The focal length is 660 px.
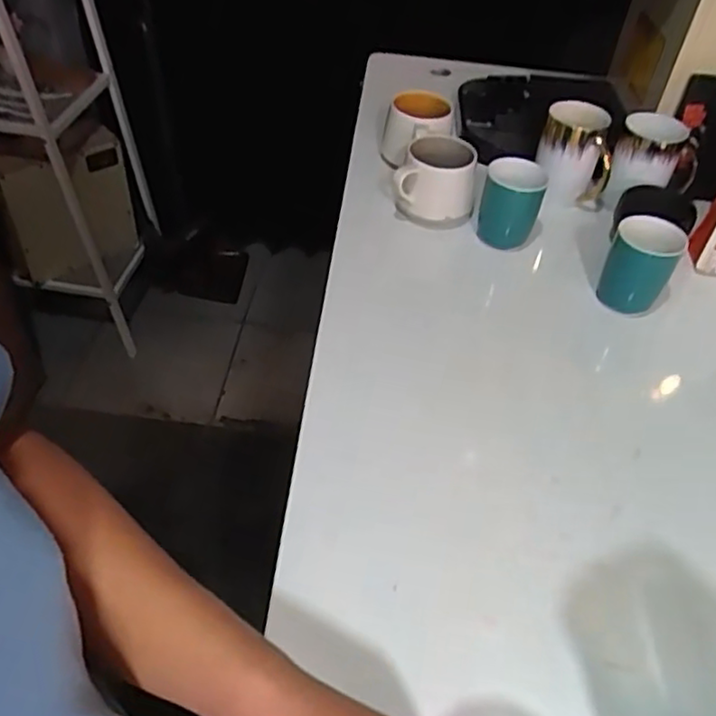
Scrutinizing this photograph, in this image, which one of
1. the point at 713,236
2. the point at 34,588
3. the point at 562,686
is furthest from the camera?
the point at 713,236

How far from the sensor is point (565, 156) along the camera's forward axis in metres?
0.77

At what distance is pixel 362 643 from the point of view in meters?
0.42

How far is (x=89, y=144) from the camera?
1571mm

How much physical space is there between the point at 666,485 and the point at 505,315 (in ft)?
1.22

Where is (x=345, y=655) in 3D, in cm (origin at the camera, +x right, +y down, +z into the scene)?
(-0.8, 19.1, 42.1)

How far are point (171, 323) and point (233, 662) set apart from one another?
1854 millimetres

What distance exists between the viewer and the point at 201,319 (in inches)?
81.11

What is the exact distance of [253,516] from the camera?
1.49 meters

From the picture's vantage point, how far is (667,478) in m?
0.95

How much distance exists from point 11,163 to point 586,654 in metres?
1.51

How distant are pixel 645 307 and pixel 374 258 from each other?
303mm

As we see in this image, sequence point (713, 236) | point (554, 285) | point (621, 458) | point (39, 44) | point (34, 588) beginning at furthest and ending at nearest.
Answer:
1. point (39, 44)
2. point (621, 458)
3. point (554, 285)
4. point (713, 236)
5. point (34, 588)

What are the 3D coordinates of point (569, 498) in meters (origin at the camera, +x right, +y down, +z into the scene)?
(0.314, 0.209, 0.978)

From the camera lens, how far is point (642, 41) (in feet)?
2.95

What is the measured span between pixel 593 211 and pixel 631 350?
18.5 centimetres

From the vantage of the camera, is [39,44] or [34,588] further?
[39,44]

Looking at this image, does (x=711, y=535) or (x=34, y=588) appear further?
(x=711, y=535)

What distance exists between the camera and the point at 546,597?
1.511 ft

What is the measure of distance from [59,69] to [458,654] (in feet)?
5.26

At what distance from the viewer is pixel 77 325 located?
6.243ft

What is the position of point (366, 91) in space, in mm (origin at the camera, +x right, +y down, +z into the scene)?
(15, -475, 1182)

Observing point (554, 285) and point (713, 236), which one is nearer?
point (713, 236)
